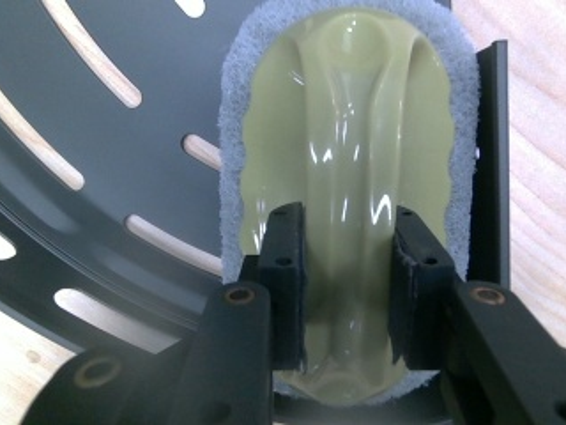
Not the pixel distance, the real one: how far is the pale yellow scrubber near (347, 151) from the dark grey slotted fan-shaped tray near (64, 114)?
12 centimeters.
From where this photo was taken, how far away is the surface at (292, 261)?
8 centimeters.
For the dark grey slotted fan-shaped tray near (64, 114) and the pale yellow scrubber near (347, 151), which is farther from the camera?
The dark grey slotted fan-shaped tray.
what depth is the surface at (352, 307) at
9 centimeters.
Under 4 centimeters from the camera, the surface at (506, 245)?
No.
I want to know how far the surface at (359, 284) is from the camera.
9 centimeters.
